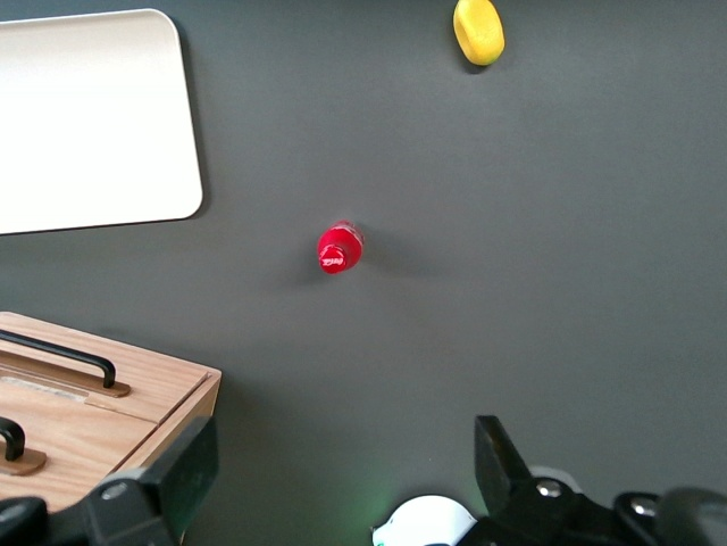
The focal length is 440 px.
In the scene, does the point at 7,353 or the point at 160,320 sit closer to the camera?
the point at 7,353

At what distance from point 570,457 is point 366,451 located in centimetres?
31.6

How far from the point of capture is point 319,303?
0.62m

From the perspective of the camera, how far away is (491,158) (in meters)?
0.58

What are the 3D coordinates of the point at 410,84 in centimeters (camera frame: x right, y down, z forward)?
(5.4, -24.5, 56.5)

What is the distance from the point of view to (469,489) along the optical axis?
2.236 feet

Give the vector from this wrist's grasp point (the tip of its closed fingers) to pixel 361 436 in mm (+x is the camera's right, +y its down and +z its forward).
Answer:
(-1, 193, 509)

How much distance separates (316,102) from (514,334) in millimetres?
422

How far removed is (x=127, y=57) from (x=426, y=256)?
1.541 feet

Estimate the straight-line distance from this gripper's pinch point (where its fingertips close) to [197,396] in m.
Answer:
0.45

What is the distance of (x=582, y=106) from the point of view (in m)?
0.57

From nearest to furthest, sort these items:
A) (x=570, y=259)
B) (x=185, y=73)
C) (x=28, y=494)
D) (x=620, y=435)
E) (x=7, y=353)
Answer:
(x=28, y=494) < (x=7, y=353) < (x=185, y=73) < (x=570, y=259) < (x=620, y=435)

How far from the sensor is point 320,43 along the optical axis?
1.826 ft

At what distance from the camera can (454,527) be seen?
2.113 ft

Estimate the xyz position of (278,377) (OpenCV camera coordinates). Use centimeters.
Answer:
(-13.2, 15.2, 64.5)

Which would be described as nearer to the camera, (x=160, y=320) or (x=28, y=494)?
(x=28, y=494)

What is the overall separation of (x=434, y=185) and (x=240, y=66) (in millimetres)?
297

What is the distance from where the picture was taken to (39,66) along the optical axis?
56.3cm

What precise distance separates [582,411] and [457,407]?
0.19 meters

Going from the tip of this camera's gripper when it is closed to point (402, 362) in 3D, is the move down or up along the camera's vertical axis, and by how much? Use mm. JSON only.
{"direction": "down", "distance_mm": 76}

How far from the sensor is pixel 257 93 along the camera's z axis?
56.8 cm

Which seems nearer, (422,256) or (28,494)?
(28,494)

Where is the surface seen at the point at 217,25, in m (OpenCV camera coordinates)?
(-0.193, -0.316, 0.553)

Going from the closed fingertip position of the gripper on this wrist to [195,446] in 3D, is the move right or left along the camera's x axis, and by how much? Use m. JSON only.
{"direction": "left", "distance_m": 0.040}

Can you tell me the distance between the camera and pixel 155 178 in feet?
1.93

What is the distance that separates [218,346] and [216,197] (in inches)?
8.43

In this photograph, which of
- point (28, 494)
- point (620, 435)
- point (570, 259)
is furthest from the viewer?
point (620, 435)
